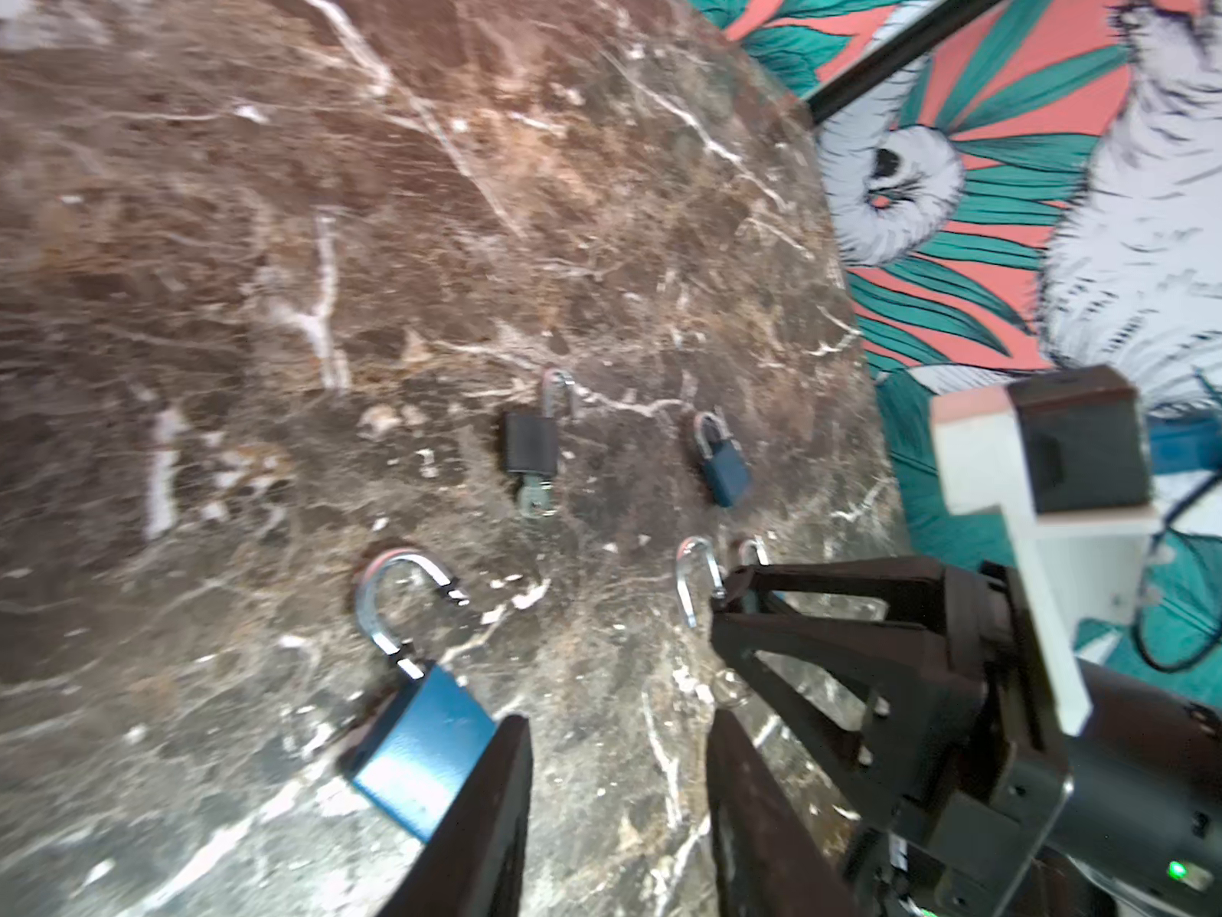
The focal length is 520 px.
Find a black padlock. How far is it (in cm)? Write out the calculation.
Pixel: (532, 442)
Edge pixels: (521, 513), (548, 367)
Size in pixels = √((548 - 521)² + (513 - 367)²) = 148 px
Actual size ≈ 7.8 cm
Distance = focal length · actual size / size in pixels = 520 · 7.8 / 148 = 27.4 cm
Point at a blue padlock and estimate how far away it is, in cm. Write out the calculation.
Pixel: (721, 457)
Edge pixels: (703, 411), (736, 501)
Size in pixels = √((736 - 703)² + (501 - 411)²) = 96 px
Actual size ≈ 6.5 cm
Distance = focal length · actual size / size in pixels = 520 · 6.5 / 96 = 35.2 cm
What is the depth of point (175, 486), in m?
0.166
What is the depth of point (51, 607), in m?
0.143
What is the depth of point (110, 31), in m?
0.178
